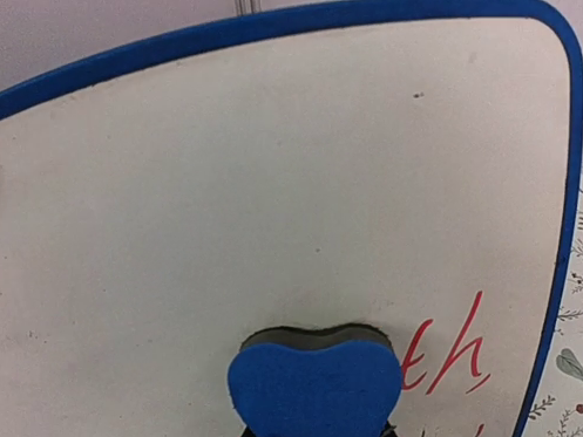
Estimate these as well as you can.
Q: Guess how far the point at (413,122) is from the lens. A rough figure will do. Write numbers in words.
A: eighty-one millimetres
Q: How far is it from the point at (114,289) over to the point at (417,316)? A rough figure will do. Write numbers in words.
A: seventy-eight millimetres
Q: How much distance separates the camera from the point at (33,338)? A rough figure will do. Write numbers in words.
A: eighty-six millimetres
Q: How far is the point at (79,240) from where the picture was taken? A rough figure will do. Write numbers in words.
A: seventy-nine millimetres
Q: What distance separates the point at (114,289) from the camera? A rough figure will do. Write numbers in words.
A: eighty-five millimetres
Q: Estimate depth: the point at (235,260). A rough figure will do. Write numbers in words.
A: eighty-six millimetres
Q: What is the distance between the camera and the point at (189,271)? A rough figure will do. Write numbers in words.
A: eighty-six millimetres
